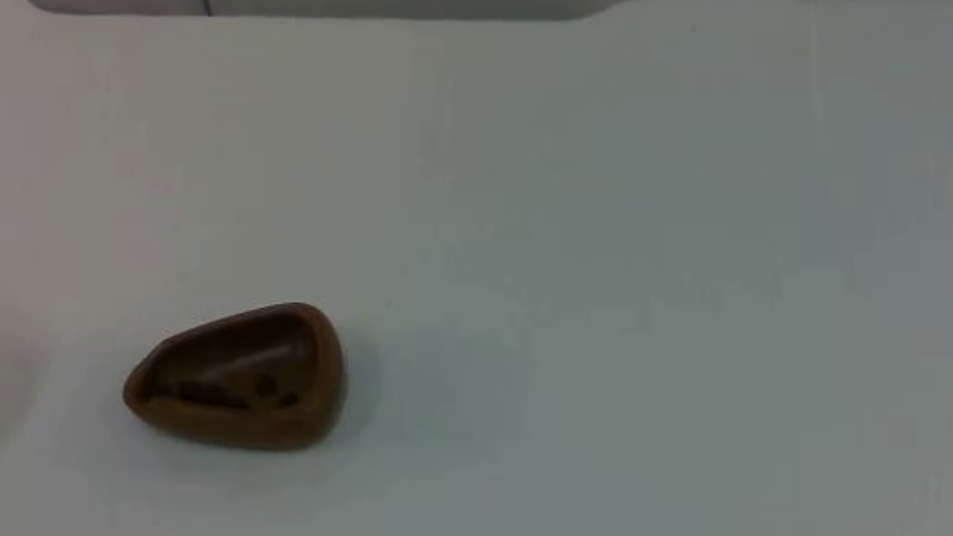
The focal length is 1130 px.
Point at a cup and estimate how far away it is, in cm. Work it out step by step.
Pixel: (238, 375)
Opposite edges: (127, 376), (345, 376)
Size in the image = 345 - 127 = 218 px
Actual size ≈ 9.6 cm
Depth = focal length × actual size / size in the image = 1130 × 9.6 / 218 = 49.8 cm
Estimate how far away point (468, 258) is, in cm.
57.1
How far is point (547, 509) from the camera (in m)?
0.469
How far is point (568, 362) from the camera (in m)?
0.522
